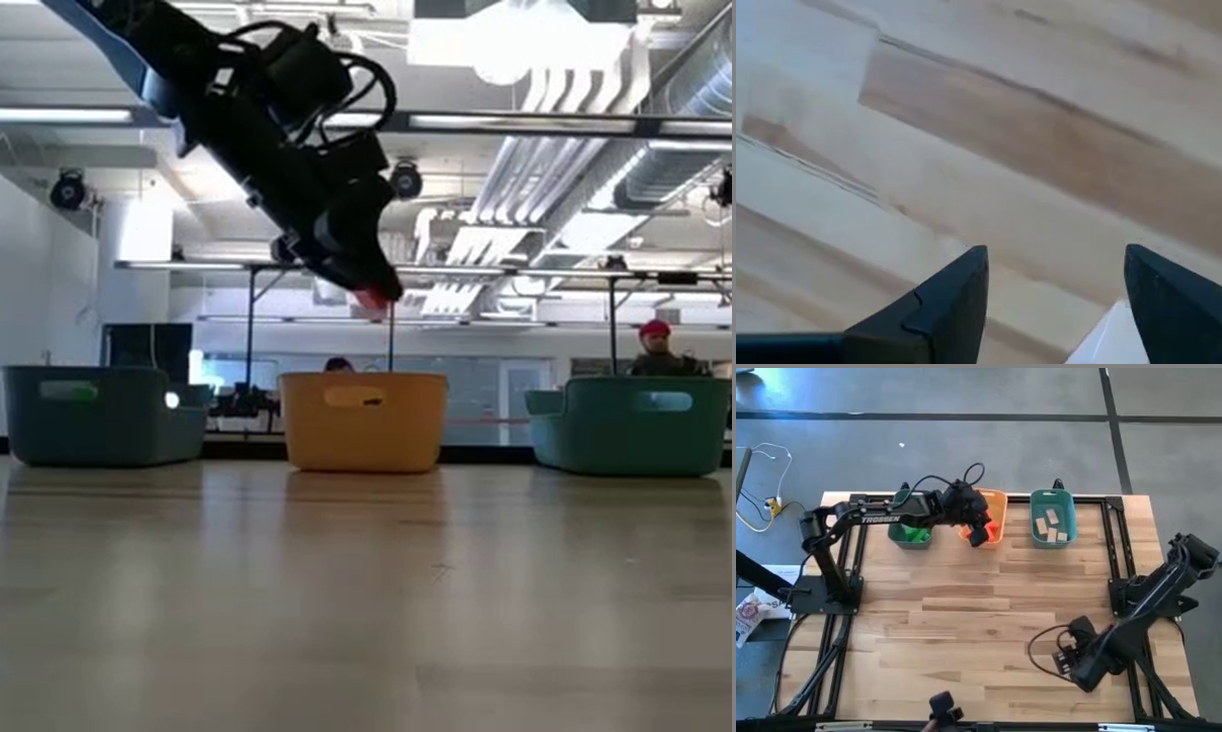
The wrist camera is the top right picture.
Left or right of the gripper: the pale tan block at <1108, 352>?
[a] right
[b] left
[a]
How far does the hand have to reach forward to get level with the pale tan block at <1108, 352>?
[a] 2.1 cm
[b] 3.6 cm
[c] 6.4 cm
[c]
